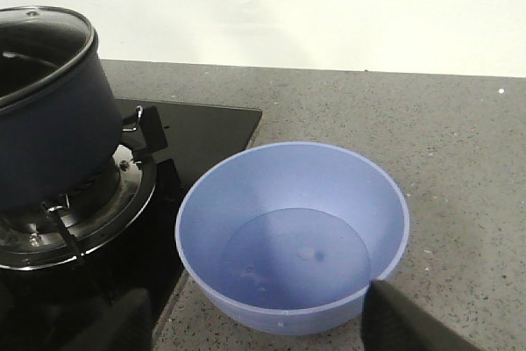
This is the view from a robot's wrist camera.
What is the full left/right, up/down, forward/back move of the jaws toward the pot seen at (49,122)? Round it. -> left 0.14m / up 0.02m / forward 0.19m
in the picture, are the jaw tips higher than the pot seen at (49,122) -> no
